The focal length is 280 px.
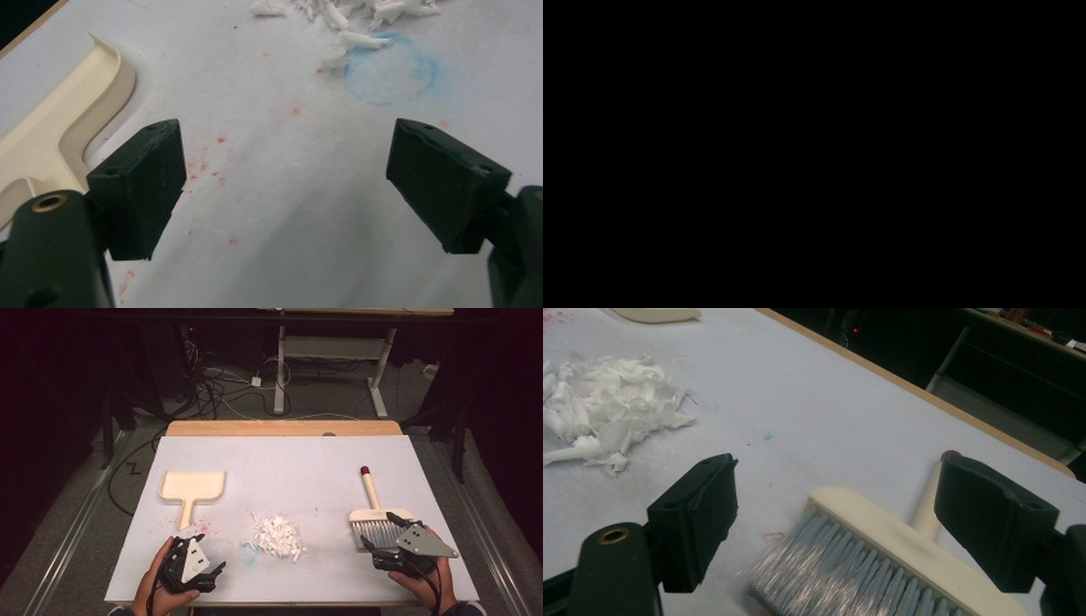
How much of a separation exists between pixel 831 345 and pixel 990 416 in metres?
1.266

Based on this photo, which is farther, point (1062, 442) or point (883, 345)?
point (883, 345)

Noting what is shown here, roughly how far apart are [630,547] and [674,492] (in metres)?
0.017

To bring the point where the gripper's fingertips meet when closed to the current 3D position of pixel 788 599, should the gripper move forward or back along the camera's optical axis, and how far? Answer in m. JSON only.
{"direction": "forward", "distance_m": 0.036}

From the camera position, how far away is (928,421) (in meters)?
0.378

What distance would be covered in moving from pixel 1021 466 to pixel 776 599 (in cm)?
36.2

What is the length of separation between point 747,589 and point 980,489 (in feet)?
0.431

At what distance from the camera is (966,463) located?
87mm

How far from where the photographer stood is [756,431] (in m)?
0.260

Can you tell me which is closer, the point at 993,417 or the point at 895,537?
the point at 895,537

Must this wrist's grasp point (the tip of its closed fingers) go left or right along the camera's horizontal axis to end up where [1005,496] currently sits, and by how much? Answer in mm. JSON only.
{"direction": "right", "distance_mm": 40}

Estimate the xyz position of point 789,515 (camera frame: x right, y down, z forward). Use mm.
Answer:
(-18, 39, 202)

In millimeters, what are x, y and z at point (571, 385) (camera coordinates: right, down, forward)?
(-199, -62, 227)

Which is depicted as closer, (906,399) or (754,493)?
(754,493)

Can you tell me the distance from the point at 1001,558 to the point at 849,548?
0.379 feet

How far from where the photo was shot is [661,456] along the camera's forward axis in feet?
0.682

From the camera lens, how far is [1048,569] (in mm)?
65

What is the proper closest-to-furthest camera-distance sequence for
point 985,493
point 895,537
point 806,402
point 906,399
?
point 985,493, point 895,537, point 806,402, point 906,399

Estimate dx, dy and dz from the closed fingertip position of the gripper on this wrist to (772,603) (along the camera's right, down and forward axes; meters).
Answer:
(-0.031, 0.068, 0.034)

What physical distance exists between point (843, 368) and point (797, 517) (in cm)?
30.0

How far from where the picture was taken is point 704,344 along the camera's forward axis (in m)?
0.364

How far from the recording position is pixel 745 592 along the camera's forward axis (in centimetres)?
15.5

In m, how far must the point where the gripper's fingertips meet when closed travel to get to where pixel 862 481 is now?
0.143

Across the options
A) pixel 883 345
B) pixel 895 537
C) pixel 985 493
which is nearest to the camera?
pixel 985 493

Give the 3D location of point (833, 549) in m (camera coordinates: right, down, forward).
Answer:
(0.012, 0.056, 0.177)

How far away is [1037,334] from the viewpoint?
0.978 metres

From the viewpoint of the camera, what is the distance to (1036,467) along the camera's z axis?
36.4 centimetres
